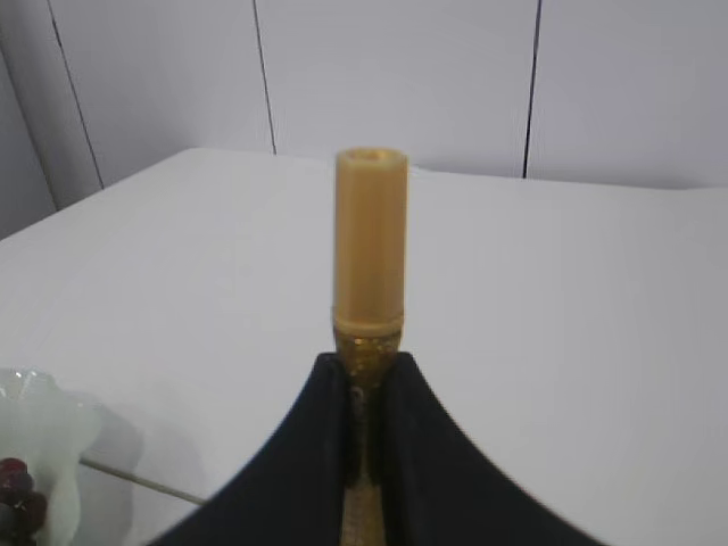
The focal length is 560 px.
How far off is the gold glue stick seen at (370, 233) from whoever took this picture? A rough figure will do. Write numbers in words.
Four inches
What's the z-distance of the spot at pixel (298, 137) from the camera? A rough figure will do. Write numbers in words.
Thirty-five inches
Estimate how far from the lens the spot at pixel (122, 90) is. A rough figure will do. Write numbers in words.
Forty inches
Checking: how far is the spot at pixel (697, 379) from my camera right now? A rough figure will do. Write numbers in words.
Sixteen inches
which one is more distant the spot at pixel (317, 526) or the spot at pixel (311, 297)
The spot at pixel (311, 297)
